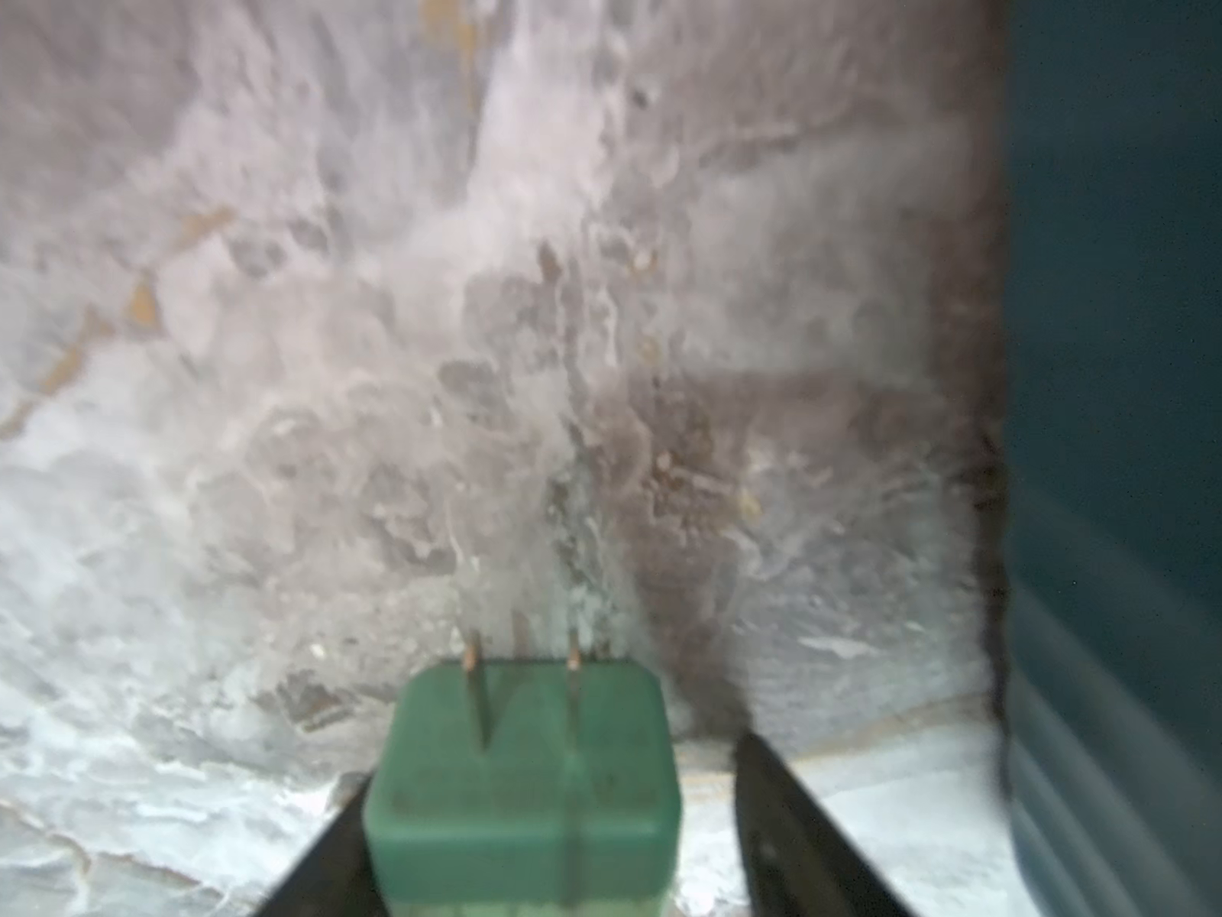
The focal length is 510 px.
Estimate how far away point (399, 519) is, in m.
0.071
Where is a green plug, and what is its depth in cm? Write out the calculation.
Pixel: (525, 791)
Edges: (373, 780), (676, 780)
Size in the image = 676 - 373 = 303 px
Actual size ≈ 4.1 cm
Distance = focal length · actual size / size in the image = 510 · 4.1 / 303 = 6.9 cm
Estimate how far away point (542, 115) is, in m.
0.051
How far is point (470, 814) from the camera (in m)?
0.066
